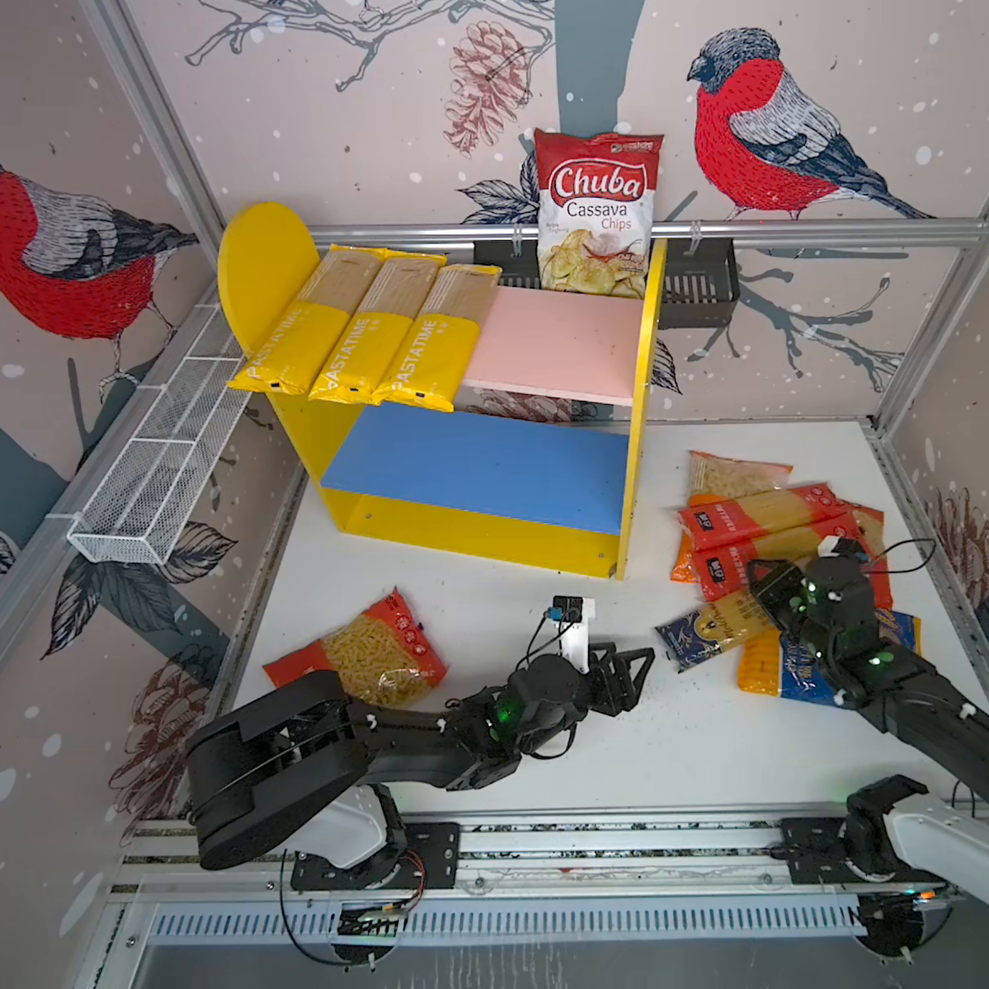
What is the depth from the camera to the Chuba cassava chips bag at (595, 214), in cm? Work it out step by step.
Edge pixels: (537, 212), (653, 217)
True span ≈ 17.0 cm
Span in pixels = sqrt((653 - 537)^2 + (217 - 212)^2) = 116 px
Focal length ≈ 600 px
Distance = focal length * true span / span in pixels = 600 * 17.0 / 116 = 87.9 cm
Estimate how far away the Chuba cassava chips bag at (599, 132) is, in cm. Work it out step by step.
Edge pixels: (534, 129), (664, 136)
True span ≈ 18.7 cm
Span in pixels = sqrt((664 - 534)^2 + (136 - 129)^2) = 130 px
Distance = focal length * true span / span in pixels = 600 * 18.7 / 130 = 86.3 cm
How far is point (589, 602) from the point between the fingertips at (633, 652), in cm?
11.8
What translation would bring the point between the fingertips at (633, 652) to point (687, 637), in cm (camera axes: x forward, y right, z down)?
9.0, 9.1, 0.3
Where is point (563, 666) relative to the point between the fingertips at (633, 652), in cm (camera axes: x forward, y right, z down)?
-15.8, -9.2, -3.2
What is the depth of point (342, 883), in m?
0.727
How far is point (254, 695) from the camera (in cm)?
89.0
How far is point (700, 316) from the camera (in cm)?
94.5
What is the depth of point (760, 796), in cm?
79.1
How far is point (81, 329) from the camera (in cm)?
71.2
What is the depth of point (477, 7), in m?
0.756
